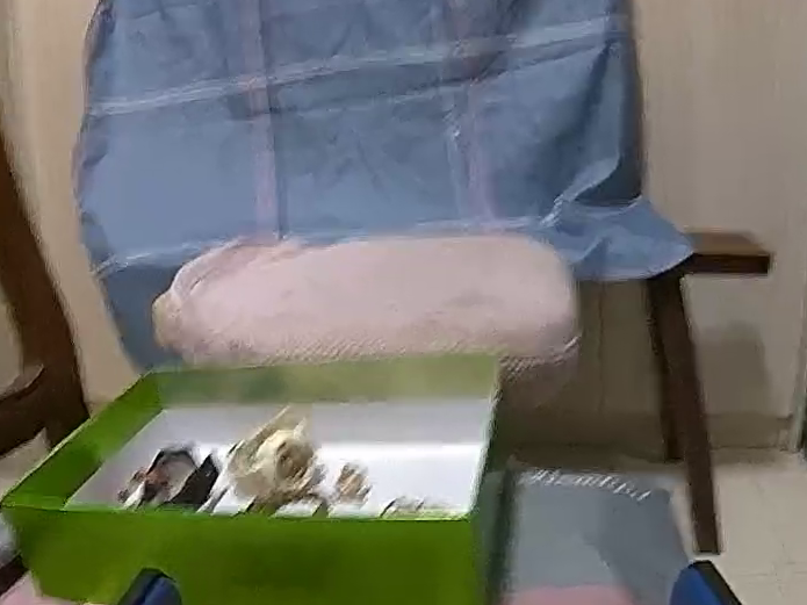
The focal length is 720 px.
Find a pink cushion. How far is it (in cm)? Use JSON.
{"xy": [465, 294], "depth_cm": 61.9}
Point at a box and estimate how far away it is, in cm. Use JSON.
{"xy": [406, 576], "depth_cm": 32.0}
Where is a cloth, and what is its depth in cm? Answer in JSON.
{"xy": [336, 36], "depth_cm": 106.1}
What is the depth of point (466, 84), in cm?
107.3
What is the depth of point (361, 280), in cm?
67.4
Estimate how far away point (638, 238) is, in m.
0.965
